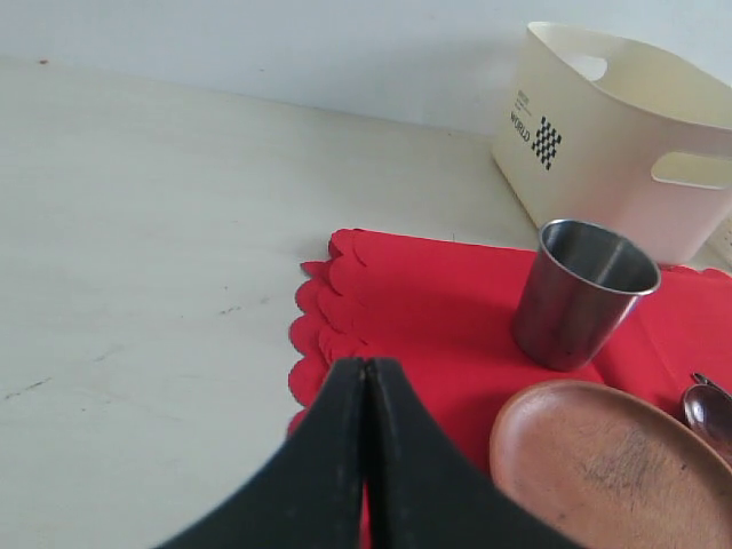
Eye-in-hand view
Is the point at <343, 400> farther from the camera than the point at <711, 36>, or is it the other way around?
Answer: The point at <711, 36>
Estimate the distance between the camera and the point at <496, 52>. Give it in meters.
Answer: About 0.620 metres
Between the point at <464, 453> and the point at <366, 317>, which is further from where the shot was taken?
Answer: The point at <366, 317>
Is the point at <134, 197> out past 0.6 metres from the camera?
Answer: No
From this vantage point, how far off is the point at <260, 140> in meters?
Answer: About 0.555 metres
